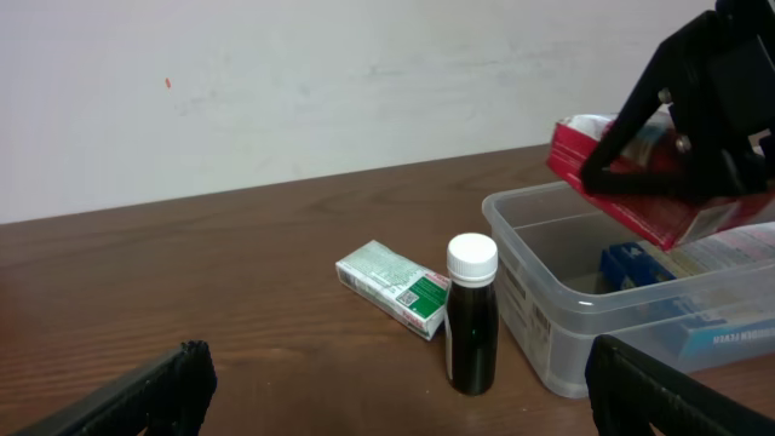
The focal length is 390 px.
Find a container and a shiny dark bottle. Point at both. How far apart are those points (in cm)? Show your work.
Container: at (695, 320), depth ≈ 22.9 cm
Shiny dark bottle: at (472, 252), depth ≈ 22.8 cm
Difference across the image ≈ 13.8 cm
Depth difference = 22.9 - 22.8 = 0.1 cm
Distance = √(difference across the image² + depth difference²) = √(13.8² + 0.1²) = 13.8 cm
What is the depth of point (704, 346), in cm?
24.8
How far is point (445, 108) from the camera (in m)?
0.593
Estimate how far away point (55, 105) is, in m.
0.519
